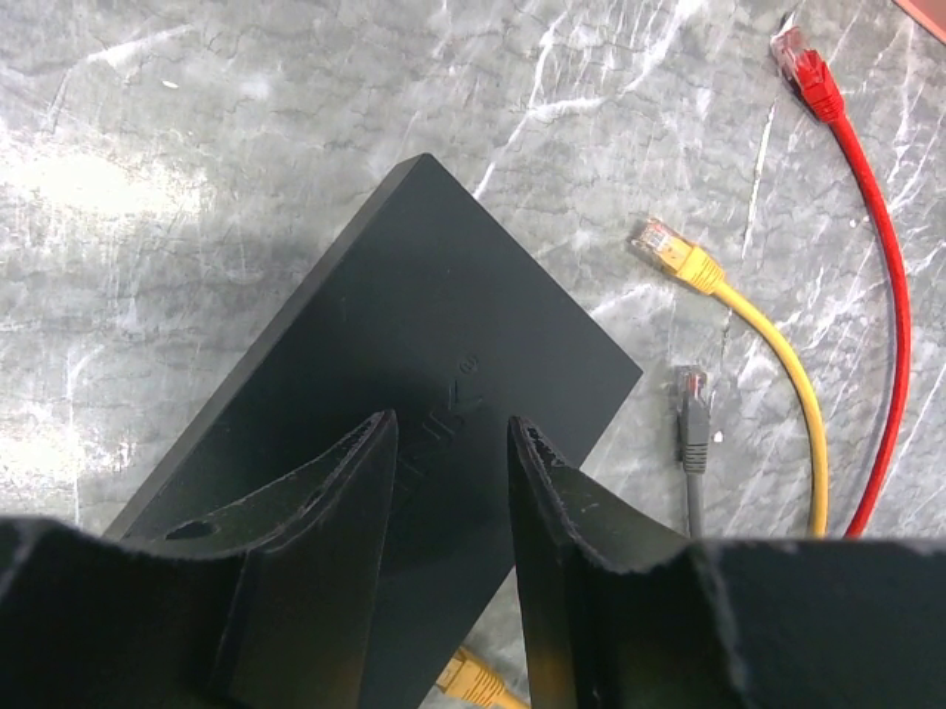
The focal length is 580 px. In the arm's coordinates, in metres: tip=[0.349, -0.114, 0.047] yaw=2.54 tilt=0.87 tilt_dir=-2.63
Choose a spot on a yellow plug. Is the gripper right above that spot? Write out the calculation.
Yellow plug: at (682, 257)
Going straight down, the gripper lands at: (432, 419)
Gap right in the image ≈ 0.108 m
Gap up in the image ≈ 0.048 m
Image right, in the arm's axes = (cos(yaw), sin(yaw)) = (cos(2.54), sin(2.54)) = (-0.824, 0.566)
Image up, in the arm's axes = (-sin(yaw), cos(yaw)) = (-0.566, -0.824)
Move = gap right × image right + gap up × image up = 0.108 × (-0.824, 0.566) + 0.048 × (-0.566, -0.824) = (-0.116, 0.022) m
Goal = tip + move = (0.349, -0.114) + (-0.116, 0.022) = (0.233, -0.092) m
Distance to move = √((-0.116)² + 0.022²) = 0.118 m
Lined up (within 0.02 m)? 0.118 ≥ 0.02, so no
